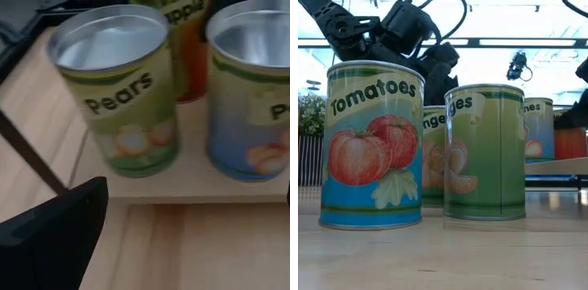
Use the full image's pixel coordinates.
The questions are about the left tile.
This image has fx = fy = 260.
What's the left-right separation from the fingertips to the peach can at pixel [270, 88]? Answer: 3.2 cm right
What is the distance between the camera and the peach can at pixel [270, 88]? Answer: ~12.2 cm
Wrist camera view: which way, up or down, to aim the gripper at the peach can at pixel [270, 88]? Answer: Up
